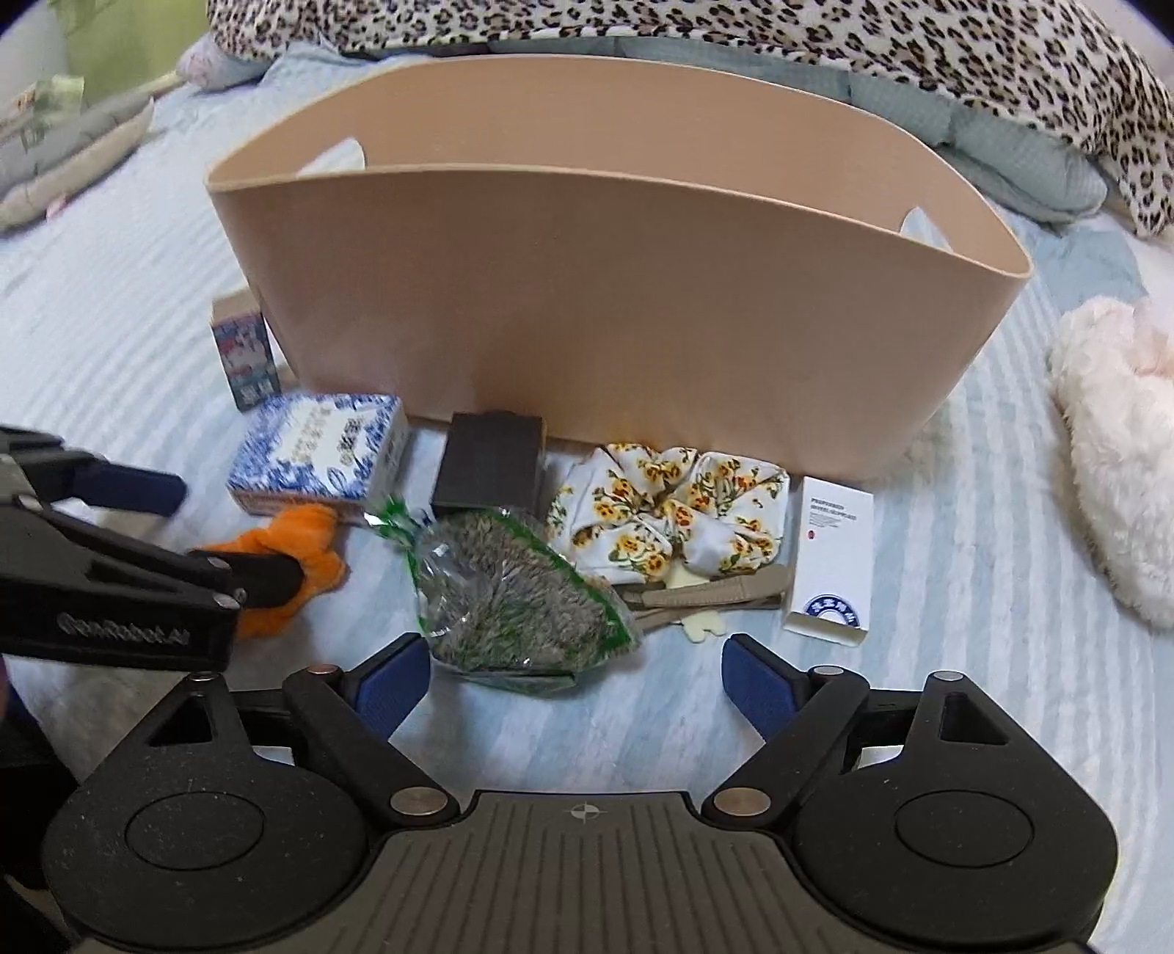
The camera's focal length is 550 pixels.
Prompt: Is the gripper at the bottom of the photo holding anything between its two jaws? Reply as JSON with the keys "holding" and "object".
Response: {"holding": false, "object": null}

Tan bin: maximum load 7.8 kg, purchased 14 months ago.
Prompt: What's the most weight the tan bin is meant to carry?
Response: 7.8 kg

Prompt: the black box at x=487, y=466 how wide
Response: approx. 3.4 centimeters

Prompt: Between the black box at x=487, y=466 and the tan oval basket at x=608, y=293, which is at greater depth?
Response: the black box

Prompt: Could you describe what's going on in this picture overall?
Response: A large tan bin stands on a light blue and white striped bed cover, with small items such as boxes, a floral scrunchie and a clear plastic-wrapped bundle lined up in front of it. Black gripper jaws with blue pads reach in from the bottom, and another black gripper comes in from the left beside something soft and orange. Leopard-print fabric and a fluffy white item sit around the edges.

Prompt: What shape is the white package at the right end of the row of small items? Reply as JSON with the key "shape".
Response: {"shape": "rectangular box"}

